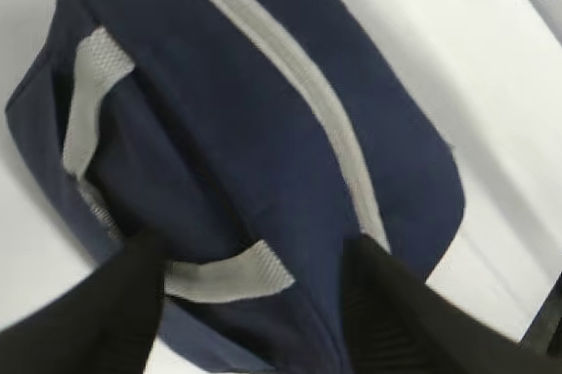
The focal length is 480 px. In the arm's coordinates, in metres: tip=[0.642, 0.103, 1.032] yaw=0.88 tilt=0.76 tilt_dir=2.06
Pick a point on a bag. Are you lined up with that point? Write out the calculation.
Bag: pixel (231, 118)
Going straight down, the gripper lands at: (130, 311)
Offset right in the picture ≈ 0.005 m
Offset up in the picture ≈ 0.064 m
Picture right, in the arm's axes = (cos(yaw), sin(yaw)) = (cos(0.88), sin(0.88)) = (0.637, 0.771)
Picture up, in the arm's axes = (-sin(yaw), cos(yaw)) = (-0.771, 0.637)
Move = offset right * picture right + offset up * picture up = 0.005 * (0.637, 0.771) + 0.064 * (-0.771, 0.637) = (-0.046, 0.045) m
Target = tip + move = (0.642, 0.103) + (-0.046, 0.045) = (0.596, 0.148) m
Distance to move = sqrt((-0.046)^2 + 0.045^2) = 0.064 m
Lined up (within 0.02 m)? 0.064 >= 0.02, so no
